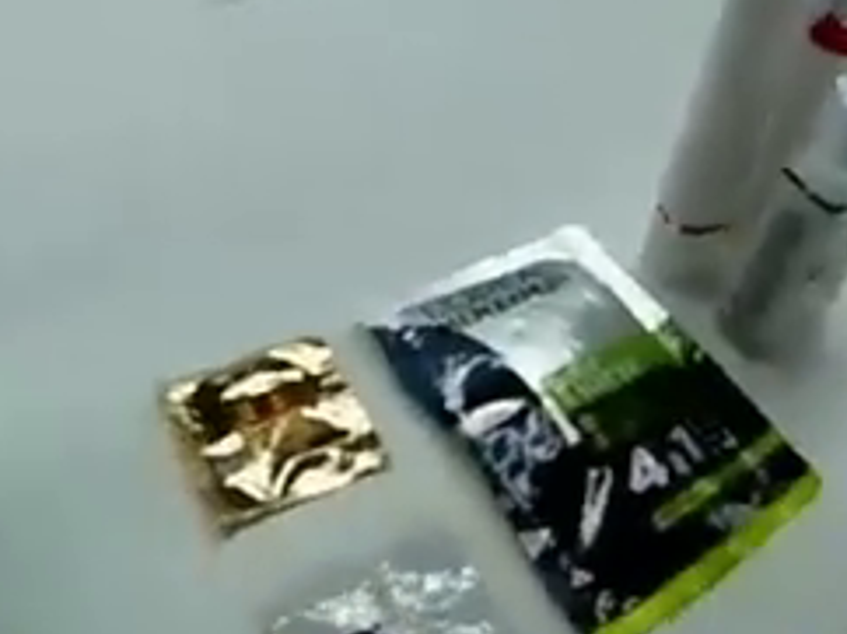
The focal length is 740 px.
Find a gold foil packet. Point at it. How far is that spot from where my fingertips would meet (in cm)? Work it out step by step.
Where the fingertips would meet: pixel (391, 622), depth: about 12.4 cm
Gold foil packet: pixel (274, 432), depth: about 25.4 cm
Ahead = object depth - fingertip depth = 25.4 - 12.4 = 13.0 cm
Right of the fingertips: about -4.3 cm
Down from the fingertips: about -1.7 cm
Distance = sqrt(ahead^2 + right^2 + down^2) = sqrt(13.0^2 + (-4.3)^2 + (-1.7)^2) = 13.8 cm
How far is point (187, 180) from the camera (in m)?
0.348
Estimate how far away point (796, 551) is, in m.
0.235
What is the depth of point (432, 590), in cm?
22.0
